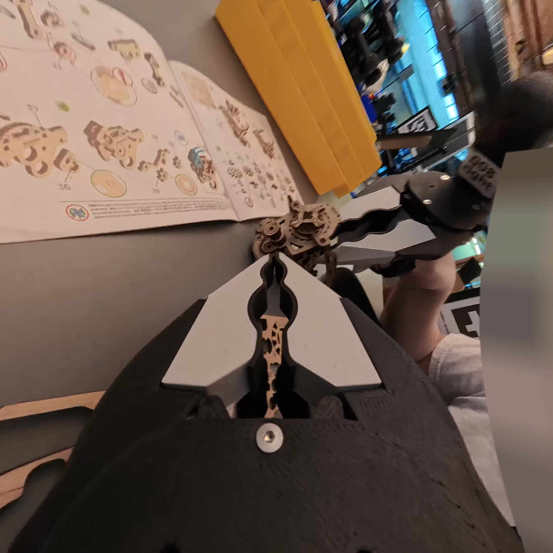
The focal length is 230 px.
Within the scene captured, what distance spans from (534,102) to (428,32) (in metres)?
6.575

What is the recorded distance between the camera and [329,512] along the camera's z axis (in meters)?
0.040

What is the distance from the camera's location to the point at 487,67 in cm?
389.1

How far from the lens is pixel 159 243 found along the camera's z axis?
0.131 metres

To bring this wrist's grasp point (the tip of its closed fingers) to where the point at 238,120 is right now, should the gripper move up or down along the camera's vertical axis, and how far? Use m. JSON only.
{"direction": "up", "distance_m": 0.153}

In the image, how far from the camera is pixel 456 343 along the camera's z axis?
0.359m

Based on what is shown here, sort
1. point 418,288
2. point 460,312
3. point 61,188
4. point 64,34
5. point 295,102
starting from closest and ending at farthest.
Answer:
point 61,188 → point 64,34 → point 418,288 → point 295,102 → point 460,312

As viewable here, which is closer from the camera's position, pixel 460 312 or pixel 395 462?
pixel 395 462

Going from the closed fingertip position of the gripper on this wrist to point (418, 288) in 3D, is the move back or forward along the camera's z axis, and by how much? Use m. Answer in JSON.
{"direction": "forward", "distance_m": 0.121}

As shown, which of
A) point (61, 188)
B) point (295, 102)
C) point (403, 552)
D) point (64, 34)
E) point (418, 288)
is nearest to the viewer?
point (403, 552)

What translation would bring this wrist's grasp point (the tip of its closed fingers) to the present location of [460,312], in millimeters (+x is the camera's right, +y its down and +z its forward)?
(558, 124, 548)

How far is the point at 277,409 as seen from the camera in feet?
0.520

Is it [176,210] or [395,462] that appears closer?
[395,462]

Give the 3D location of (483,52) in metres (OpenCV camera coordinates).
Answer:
(3.452, -3.746, 3.876)

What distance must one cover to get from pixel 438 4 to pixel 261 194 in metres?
6.532

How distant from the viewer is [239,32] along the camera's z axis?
0.289m

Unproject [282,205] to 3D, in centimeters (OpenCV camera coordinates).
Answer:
(0.7, -8.3, 26.9)

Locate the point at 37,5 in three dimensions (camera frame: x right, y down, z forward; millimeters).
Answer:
(-120, -136, 116)

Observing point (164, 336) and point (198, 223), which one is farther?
point (198, 223)

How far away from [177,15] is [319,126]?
0.618ft

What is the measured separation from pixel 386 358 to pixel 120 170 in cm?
15.1

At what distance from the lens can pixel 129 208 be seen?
0.396 ft

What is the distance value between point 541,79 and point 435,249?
4.44 inches

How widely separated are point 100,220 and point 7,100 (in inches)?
2.20

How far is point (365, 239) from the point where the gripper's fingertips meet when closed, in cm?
8.3

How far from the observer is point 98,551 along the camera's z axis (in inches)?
1.46

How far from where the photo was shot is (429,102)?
15.368 feet
